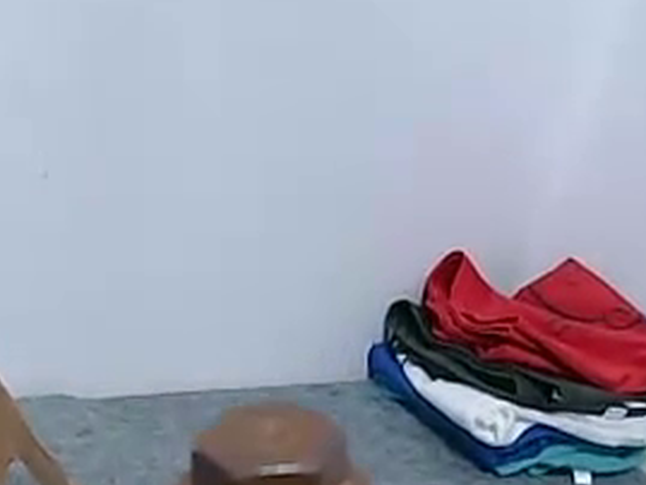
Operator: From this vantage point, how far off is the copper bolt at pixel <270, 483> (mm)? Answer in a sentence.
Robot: The estimated depth of the copper bolt at pixel <270, 483> from the camera is 109 mm.
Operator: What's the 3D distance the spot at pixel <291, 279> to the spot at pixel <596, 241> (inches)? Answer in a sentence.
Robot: The estimated distance from the spot at pixel <596, 241> to the spot at pixel <291, 279> is 10 in.
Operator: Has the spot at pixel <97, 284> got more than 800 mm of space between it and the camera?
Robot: No.
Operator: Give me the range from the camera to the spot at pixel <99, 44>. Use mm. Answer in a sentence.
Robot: The spot at pixel <99, 44> appears at a camera distance of 557 mm.
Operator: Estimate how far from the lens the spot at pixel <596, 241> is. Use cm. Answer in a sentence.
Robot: The camera is separated from the spot at pixel <596, 241> by 80 cm.
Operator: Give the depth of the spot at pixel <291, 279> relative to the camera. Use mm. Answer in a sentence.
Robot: The spot at pixel <291, 279> has a depth from the camera of 697 mm.
